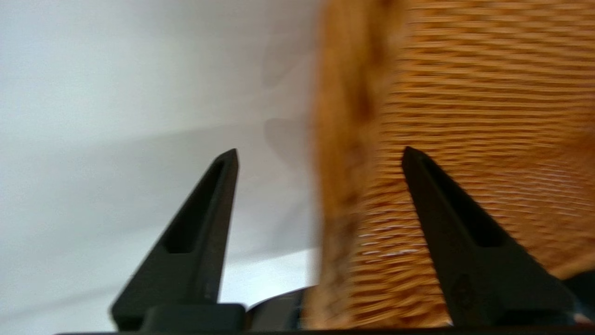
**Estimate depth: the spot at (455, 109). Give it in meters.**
It's roughly 0.207 meters from the lens.

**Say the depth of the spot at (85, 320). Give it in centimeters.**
20.9 centimeters.

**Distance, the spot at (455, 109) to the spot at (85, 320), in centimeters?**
My estimate is 29.8 centimeters.

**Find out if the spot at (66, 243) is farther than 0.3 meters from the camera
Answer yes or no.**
No

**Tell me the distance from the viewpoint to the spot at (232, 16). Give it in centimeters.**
13.1 centimeters, roughly.

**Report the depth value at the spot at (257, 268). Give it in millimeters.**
Roughly 230 millimeters.

